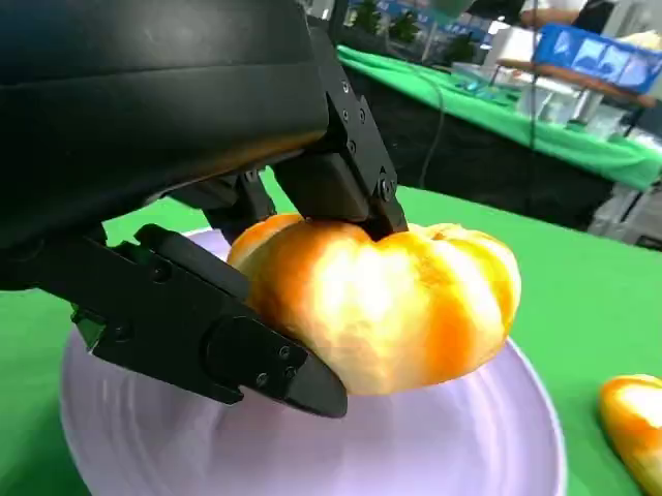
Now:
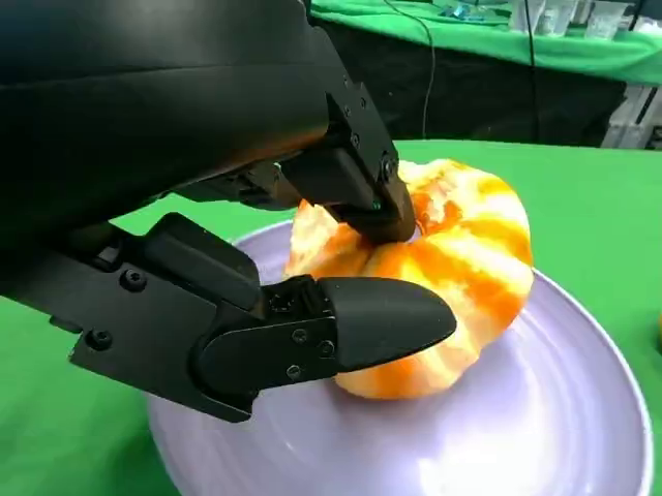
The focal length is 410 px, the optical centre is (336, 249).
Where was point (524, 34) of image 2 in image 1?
[528, 118]
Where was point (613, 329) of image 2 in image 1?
[558, 394]
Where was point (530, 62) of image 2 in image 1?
[529, 144]
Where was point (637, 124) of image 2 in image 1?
[621, 222]
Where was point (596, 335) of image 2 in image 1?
[536, 390]
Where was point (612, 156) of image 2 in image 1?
[590, 241]
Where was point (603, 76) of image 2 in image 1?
[594, 172]
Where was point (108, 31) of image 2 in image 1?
on the gripper
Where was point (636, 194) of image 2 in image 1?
[605, 279]
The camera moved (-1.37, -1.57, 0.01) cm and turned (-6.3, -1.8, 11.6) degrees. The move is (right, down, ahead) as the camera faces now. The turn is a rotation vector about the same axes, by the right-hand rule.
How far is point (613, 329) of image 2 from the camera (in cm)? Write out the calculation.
Match in image 1: (558, 394)
Lens distortion: small
Corrected for the turn = (558, 394) rotated by (6.3, 1.8, -11.6) degrees = (589, 300)
Disparity in y = 300 - 329 = -29 px
Pixels from centre = 300 - 249 = 51 px
Depth = (focal length * move down - pixels from centre * move ahead) / disparity = (410 * (-1.57) - 51 * 0.01) / (-29) = (-643.7 - 0.51) / (-29) = -644.21 / (-29) = 22.2 cm
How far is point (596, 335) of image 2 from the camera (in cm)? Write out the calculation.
Match in image 1: (536, 390)
Lens distortion: small
Corrected for the turn = (536, 390) rotated by (6.3, 1.8, -11.6) degrees = (566, 300)
Disparity in y = 300 - 335 = -35 px
Pixels from centre = 300 - 249 = 51 px
Depth = (focal length * move down - pixels from centre * move ahead) / disparity = (410 * (-1.57) - 51 * 0.01) / (-35) = (-643.7 - 0.51) / (-35) = -644.21 / (-35) = 18.4 cm
